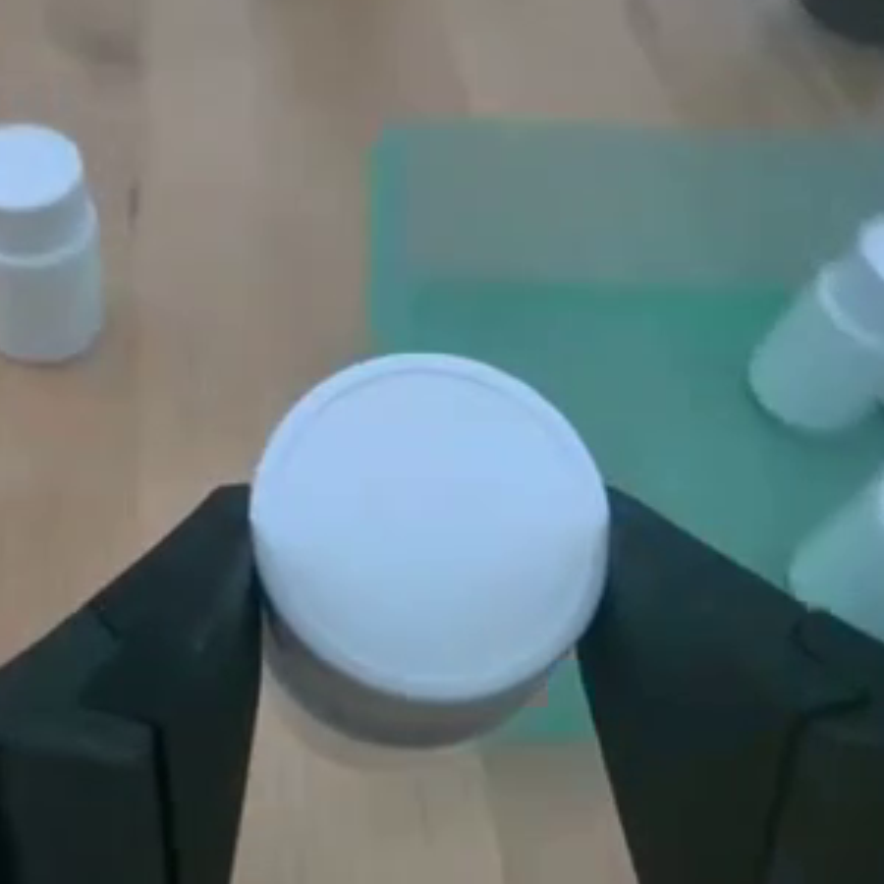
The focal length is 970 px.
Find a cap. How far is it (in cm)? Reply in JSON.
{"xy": [431, 523], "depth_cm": 9.3}
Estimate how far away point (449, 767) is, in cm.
25.5
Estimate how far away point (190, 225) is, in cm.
36.1
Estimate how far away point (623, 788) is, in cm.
8.7
